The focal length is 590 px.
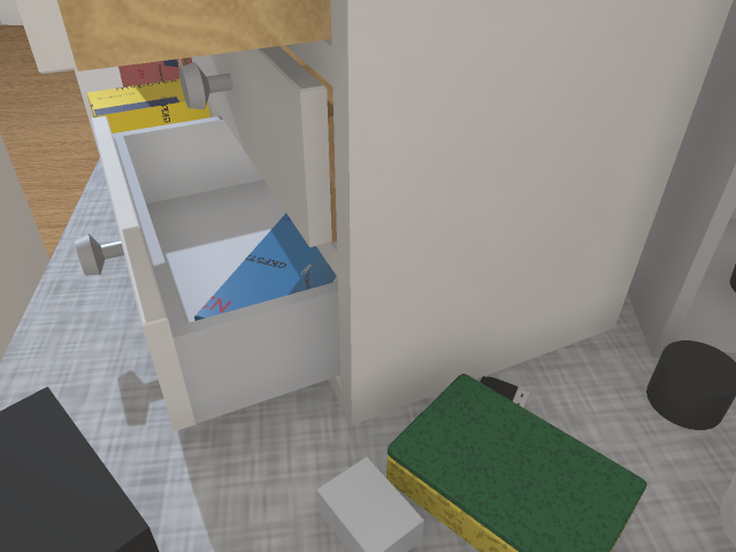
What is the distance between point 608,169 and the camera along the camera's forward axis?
1.062 ft

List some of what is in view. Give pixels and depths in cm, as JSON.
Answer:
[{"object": "block", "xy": [369, 511], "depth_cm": 29.0}, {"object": "cylinder", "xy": [692, 384], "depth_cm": 34.3}, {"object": "sponge", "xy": [510, 476], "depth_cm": 29.6}]

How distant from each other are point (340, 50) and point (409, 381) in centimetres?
20.1

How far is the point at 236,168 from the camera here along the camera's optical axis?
53.5cm

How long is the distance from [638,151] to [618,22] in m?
0.08

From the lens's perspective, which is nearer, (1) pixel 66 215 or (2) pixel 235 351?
(2) pixel 235 351

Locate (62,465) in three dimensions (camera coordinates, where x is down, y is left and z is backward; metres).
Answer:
(0.083, 0.135, -0.262)

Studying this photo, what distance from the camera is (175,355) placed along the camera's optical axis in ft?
0.98

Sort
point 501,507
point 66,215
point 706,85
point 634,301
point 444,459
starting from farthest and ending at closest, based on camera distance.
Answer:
1. point 66,215
2. point 634,301
3. point 706,85
4. point 444,459
5. point 501,507

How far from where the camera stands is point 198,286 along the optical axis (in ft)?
1.40

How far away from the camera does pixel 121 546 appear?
23.3 cm

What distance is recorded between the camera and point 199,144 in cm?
50.7

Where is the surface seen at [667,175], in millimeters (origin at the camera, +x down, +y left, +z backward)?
(-59, -177, -350)

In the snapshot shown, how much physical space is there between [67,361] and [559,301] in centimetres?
32.5

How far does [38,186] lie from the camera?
6.462ft

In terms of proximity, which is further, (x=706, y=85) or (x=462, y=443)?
(x=706, y=85)

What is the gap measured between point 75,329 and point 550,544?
337 mm

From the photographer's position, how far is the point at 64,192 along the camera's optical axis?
194.2 centimetres
